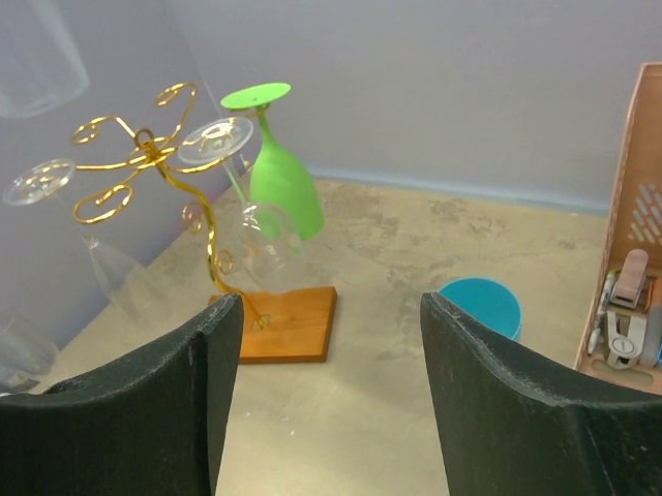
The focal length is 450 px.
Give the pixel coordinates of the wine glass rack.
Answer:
(148, 165)

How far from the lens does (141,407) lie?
7.1 cm

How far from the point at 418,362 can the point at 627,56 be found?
0.448 metres

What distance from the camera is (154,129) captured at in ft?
2.908

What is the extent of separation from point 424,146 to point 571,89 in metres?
0.248

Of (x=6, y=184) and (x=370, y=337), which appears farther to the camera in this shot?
(x=6, y=184)

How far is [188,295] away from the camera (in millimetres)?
785

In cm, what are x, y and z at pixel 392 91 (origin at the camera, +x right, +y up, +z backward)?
(10.1, 25.7, -74.0)

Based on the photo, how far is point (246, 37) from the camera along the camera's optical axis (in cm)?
82.7

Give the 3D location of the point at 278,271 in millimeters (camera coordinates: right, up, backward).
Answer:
(-54, -24, -467)

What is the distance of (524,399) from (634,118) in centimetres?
46.8

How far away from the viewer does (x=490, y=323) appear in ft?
1.362

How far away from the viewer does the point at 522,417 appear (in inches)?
2.68

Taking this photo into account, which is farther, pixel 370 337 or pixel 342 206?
pixel 342 206

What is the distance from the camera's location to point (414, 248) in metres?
0.714

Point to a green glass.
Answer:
(280,176)

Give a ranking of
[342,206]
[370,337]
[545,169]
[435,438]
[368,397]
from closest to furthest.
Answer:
[435,438] → [368,397] → [370,337] → [545,169] → [342,206]

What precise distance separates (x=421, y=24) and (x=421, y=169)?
0.253m

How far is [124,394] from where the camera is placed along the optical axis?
0.224ft
